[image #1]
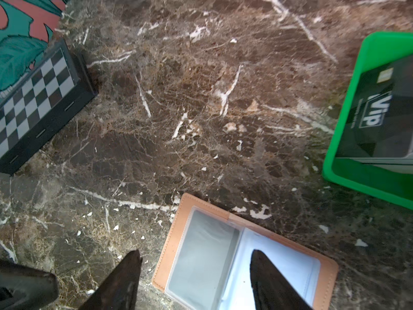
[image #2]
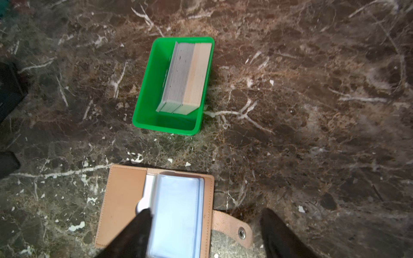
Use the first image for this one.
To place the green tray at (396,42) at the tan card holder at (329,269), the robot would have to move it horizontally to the left in the image.
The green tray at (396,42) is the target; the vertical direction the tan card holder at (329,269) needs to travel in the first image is up.
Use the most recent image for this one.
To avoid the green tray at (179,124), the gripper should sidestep right.
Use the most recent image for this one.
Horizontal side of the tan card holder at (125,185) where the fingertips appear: right
